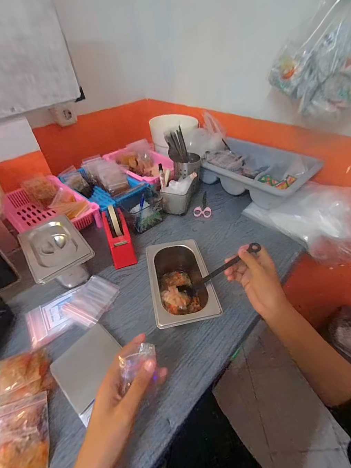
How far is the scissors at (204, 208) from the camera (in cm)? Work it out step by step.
Opposite edges: (205, 191), (205, 218)
Physical span parallel to the image plane: about 9.3 cm
Span in pixels = 218 - 191 = 27 px
Focal length: about 210 px
Depth = focal length * physical span / span in pixels = 210 * 9.3 / 27 = 72.3 cm
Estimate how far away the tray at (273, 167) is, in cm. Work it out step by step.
Opposite edges: (202, 161), (302, 186)
Physical span parallel to the image plane: about 37.6 cm
Span in pixels = sqrt((302 - 202)^2 + (186 - 161)^2) = 103 px
Depth = focal length * physical span / span in pixels = 210 * 37.6 / 103 = 76.7 cm
